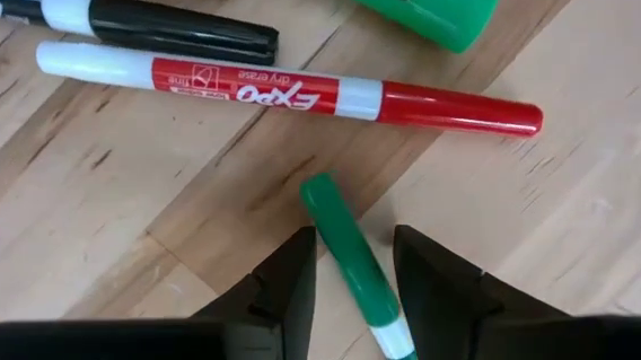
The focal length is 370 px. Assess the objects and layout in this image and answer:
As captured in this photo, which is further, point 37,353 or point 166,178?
point 166,178

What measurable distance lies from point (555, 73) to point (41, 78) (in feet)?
0.494

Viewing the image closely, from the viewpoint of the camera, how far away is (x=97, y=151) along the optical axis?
0.104 metres

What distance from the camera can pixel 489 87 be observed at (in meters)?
0.111

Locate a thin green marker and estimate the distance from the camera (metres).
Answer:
(344,245), 0.106 metres

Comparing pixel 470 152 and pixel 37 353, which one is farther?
pixel 470 152

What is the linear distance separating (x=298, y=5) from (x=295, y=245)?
6.7 centimetres

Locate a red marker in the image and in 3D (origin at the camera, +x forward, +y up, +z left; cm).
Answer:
(293, 93), at (9.7, 2.3, 0.7)

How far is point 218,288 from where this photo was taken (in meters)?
0.110

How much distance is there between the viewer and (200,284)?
11.0cm

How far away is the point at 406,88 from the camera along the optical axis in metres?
0.100

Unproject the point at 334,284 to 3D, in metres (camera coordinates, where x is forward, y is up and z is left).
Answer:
(0.113, -0.032, -0.004)

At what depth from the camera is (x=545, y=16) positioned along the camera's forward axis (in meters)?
0.110

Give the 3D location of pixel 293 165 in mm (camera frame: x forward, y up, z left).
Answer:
(109, 4, 8)

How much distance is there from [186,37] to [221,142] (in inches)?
1.15

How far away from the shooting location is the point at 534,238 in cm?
11.7

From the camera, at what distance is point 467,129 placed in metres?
0.103
